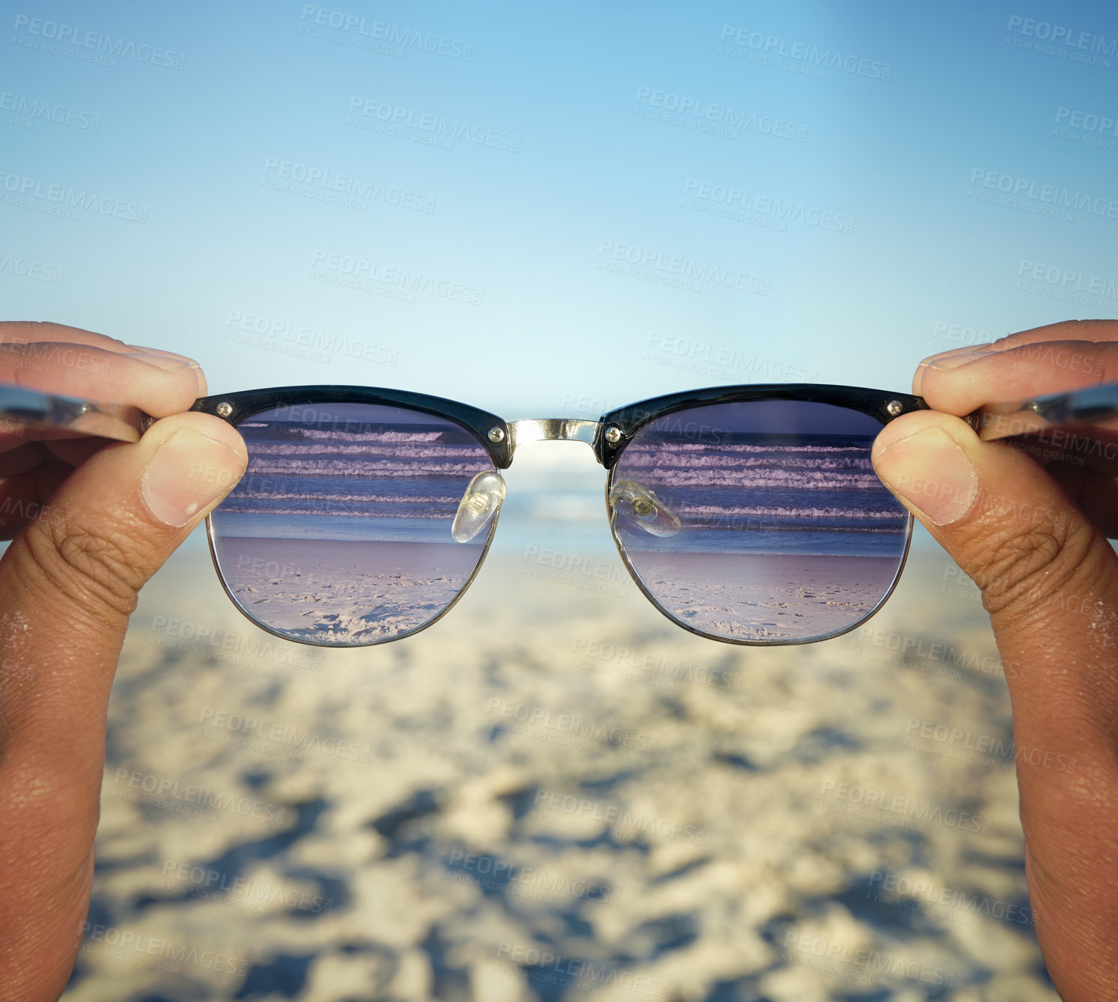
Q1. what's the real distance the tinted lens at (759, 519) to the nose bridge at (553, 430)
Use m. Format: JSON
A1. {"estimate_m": 0.043}

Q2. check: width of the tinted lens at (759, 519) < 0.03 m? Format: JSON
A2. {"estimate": false}

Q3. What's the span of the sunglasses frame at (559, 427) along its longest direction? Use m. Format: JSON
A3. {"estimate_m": 0.138}

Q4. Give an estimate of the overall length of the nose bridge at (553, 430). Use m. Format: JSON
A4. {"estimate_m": 0.018}

